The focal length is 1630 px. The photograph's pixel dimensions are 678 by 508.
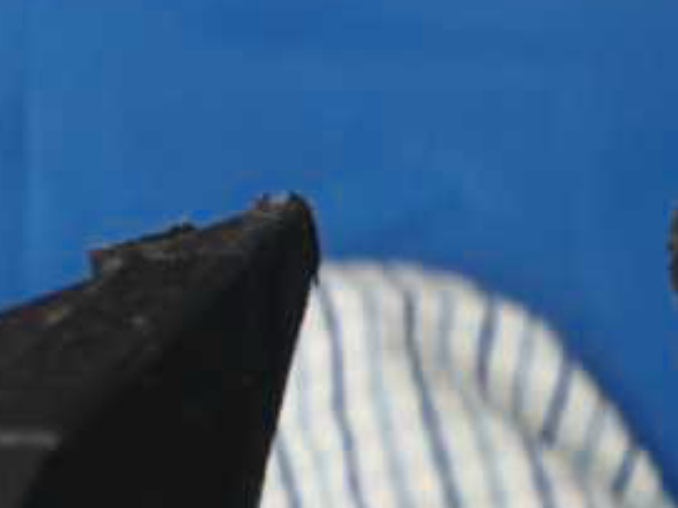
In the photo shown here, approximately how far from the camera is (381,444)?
46.0 cm

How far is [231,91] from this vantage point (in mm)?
515

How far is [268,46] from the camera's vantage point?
0.524 m

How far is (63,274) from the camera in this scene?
1.587 ft

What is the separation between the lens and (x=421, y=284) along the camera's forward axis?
479 millimetres

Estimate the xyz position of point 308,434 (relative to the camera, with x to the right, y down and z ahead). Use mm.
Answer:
(-8, 50, 463)

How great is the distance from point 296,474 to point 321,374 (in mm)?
29

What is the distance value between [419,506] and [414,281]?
0.067 meters

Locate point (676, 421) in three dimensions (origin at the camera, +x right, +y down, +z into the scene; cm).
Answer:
(9.8, 4.9, 47.0)

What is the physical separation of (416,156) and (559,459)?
4.23 inches

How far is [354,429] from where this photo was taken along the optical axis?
46.2 cm

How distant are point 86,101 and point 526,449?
17.4cm

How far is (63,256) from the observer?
486 mm

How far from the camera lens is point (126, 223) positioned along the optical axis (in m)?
0.492

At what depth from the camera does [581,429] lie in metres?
0.464

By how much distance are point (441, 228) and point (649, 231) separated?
0.065m

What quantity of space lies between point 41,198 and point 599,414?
177mm

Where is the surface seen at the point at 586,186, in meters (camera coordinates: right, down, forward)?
(0.077, -0.021, 0.505)
